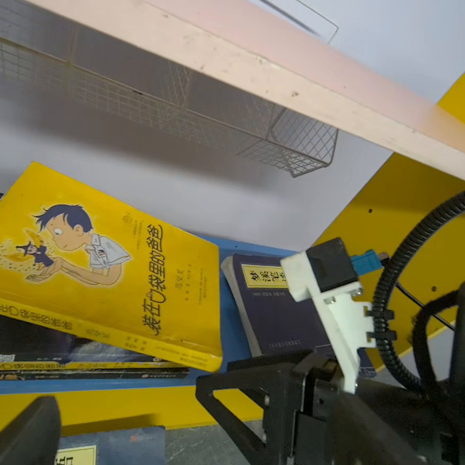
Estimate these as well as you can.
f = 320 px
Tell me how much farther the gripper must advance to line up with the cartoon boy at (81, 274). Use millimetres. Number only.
158
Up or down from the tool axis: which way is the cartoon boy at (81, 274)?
down
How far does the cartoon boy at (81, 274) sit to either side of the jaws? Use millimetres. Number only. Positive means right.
-86
